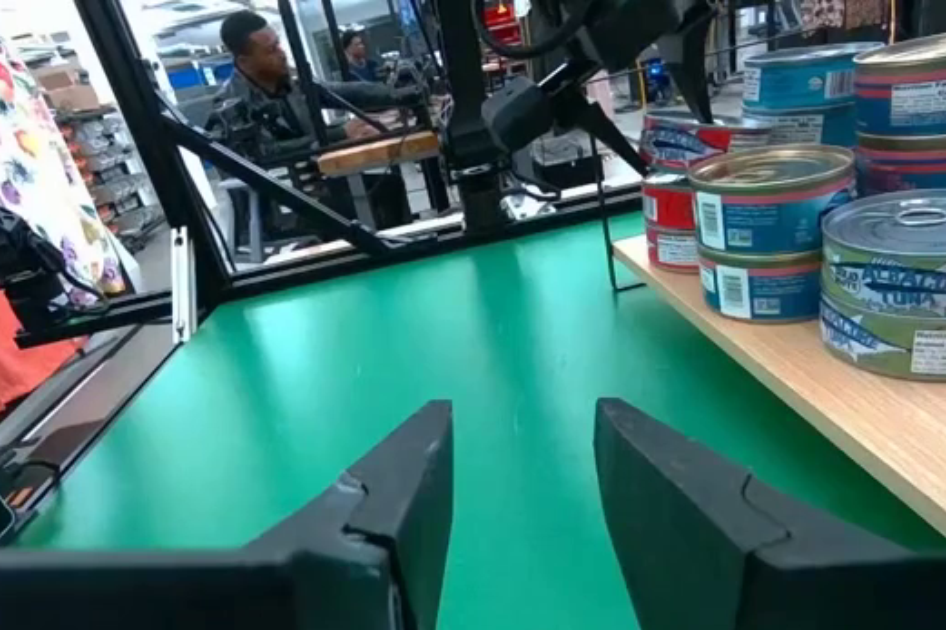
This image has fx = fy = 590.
In its own frame, the gripper should go toward the blue-labelled tin at column 799, row 78 by 215 millimeters to the right and 73 millimeters up.
Relative to where the gripper currently aims, the silver lid at column 916, row 224 lies 203 millimeters to the right and 3 millimeters up.
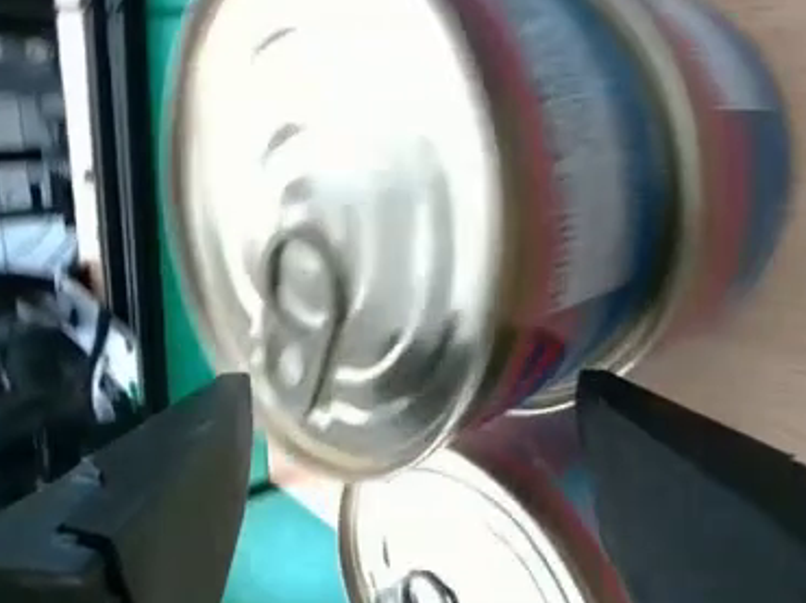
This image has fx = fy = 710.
In its own frame, the gripper should go toward the small tin at column 478, row 573 by 17 millimeters to the right and 60 millimeters down.
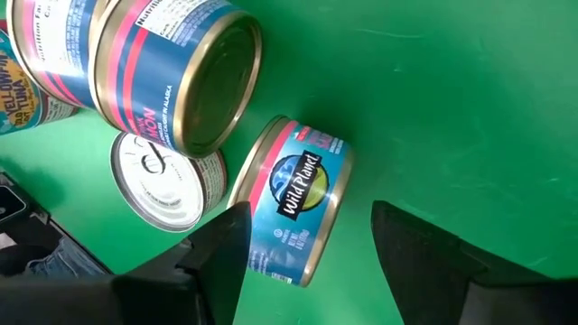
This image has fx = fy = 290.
In its own frame, the gripper should go toward the blue-label can at column 51, row 23 by 113 millimeters to the left and 67 millimeters up.
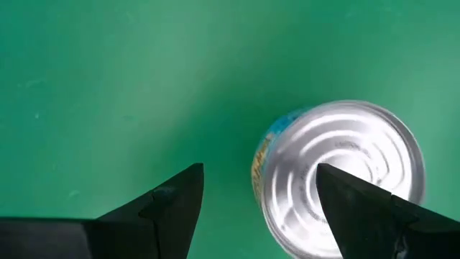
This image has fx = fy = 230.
In its own frame, the gripper should go toward the silver lid at column 348, row 135 by 48 millimeters to the right and 14 millimeters up.
